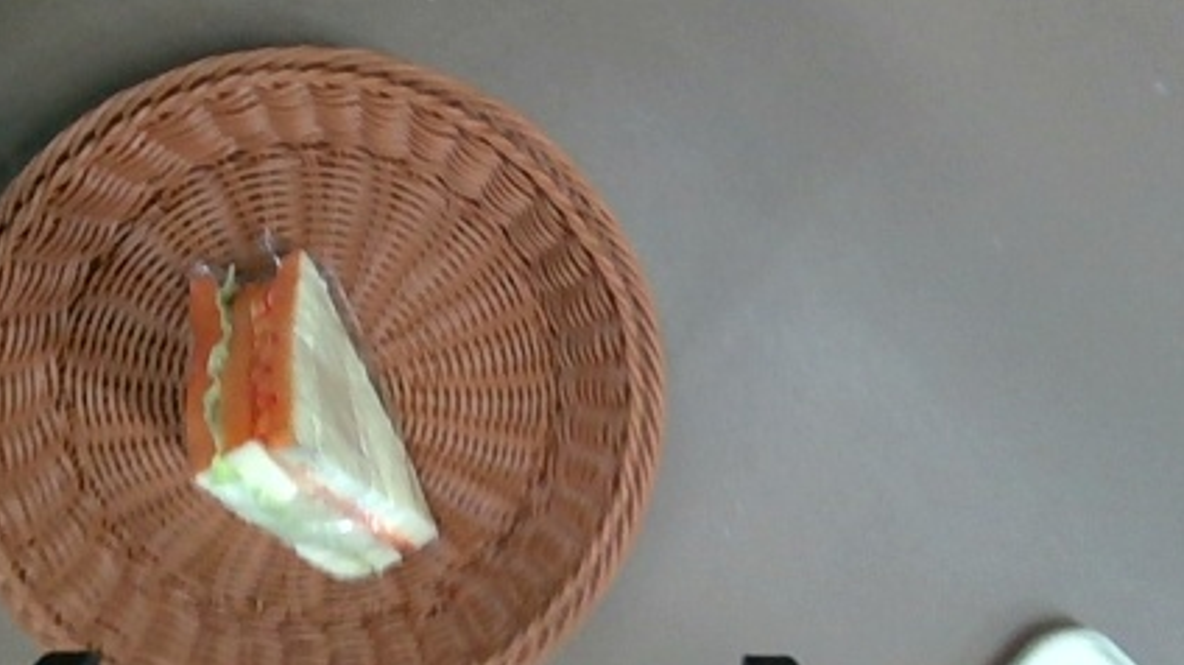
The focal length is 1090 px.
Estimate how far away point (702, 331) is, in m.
0.520
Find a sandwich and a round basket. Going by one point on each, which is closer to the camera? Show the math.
Sandwich: at (300, 420), depth ≈ 36.9 cm
Round basket: at (531, 565), depth ≈ 49.0 cm
Compare the depths: 36.9 < 49.0
Answer: sandwich
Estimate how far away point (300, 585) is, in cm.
49.7
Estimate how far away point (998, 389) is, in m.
0.551
